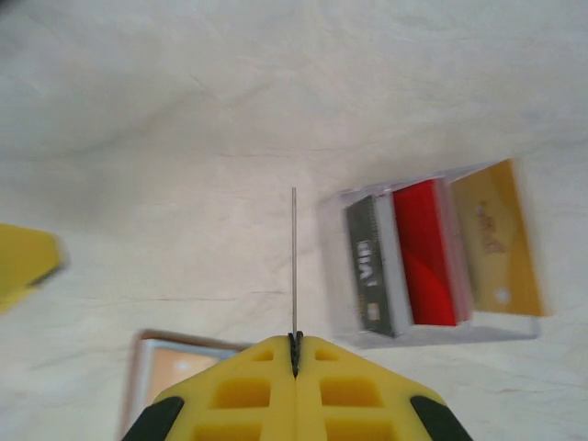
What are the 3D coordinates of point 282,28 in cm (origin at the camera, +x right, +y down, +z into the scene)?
(-0.6, -16.9, 31.3)

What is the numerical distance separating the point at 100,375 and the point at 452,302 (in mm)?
277

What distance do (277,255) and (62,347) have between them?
200mm

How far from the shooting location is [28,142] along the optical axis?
13.20 inches

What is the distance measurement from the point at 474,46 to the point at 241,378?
12.52 inches

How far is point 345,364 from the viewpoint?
74 mm

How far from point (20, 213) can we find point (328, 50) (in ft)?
1.022

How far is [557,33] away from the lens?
279 mm

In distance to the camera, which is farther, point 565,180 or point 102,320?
point 102,320

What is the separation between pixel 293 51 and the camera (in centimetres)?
30.8

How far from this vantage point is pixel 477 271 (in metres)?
0.226

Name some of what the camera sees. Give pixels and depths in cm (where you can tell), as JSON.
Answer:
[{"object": "clear rectangular plastic tray", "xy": [441, 333]}, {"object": "small reddish-brown leather card holder", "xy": [170, 368], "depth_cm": 27.7}]

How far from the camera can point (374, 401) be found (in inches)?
2.60

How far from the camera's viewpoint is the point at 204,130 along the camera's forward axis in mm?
311

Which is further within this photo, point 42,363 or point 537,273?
point 42,363

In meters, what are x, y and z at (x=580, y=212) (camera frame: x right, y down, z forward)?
(0.211, -0.007, 0.259)

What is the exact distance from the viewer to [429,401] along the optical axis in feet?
0.198

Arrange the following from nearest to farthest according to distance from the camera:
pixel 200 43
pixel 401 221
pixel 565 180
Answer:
pixel 401 221 → pixel 565 180 → pixel 200 43
